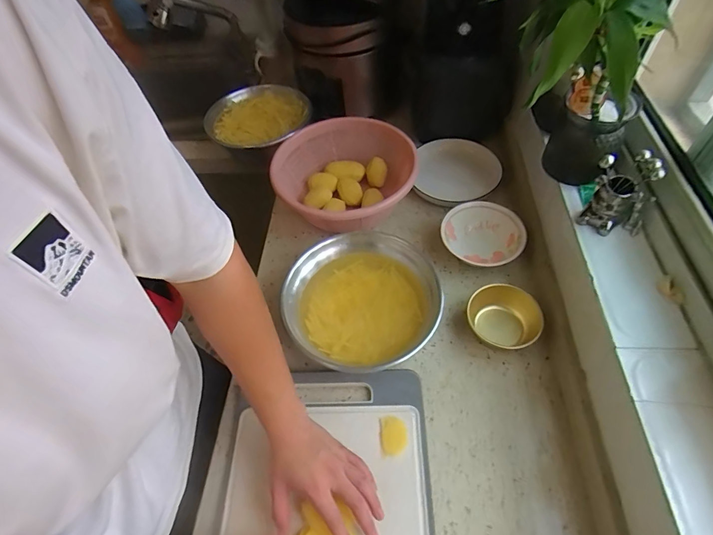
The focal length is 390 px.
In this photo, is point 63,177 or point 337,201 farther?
point 337,201

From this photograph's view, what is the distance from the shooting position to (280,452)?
491mm

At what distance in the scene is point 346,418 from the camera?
59.4 cm

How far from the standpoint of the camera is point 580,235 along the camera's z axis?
23.68 inches

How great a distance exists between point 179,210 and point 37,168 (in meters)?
0.122

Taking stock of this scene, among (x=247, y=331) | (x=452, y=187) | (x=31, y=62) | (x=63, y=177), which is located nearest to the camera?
(x=31, y=62)

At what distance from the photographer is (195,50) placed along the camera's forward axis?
3.964 ft

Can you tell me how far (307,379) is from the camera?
0.623 metres

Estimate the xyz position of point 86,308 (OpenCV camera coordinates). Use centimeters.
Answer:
(-18.7, 2.8, 27.2)

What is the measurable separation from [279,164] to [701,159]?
68.5 centimetres

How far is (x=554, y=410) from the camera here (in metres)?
0.590

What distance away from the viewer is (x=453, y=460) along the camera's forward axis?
55.8cm

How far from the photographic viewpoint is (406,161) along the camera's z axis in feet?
2.670

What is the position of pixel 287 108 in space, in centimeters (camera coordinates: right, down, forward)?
(-17.1, -39.4, 97.5)

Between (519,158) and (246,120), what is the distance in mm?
645

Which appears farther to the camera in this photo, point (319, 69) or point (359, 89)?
point (359, 89)

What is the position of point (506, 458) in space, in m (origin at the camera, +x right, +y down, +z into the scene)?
(0.211, 0.270, 0.555)

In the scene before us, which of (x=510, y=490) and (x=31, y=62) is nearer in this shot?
(x=31, y=62)

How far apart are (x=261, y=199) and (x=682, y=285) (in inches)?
33.94

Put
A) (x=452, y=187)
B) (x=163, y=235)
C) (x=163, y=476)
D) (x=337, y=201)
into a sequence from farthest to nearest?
1. (x=452, y=187)
2. (x=337, y=201)
3. (x=163, y=476)
4. (x=163, y=235)

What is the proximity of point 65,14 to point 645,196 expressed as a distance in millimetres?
662

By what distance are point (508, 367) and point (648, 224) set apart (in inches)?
11.49

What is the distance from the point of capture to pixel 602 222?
577 millimetres
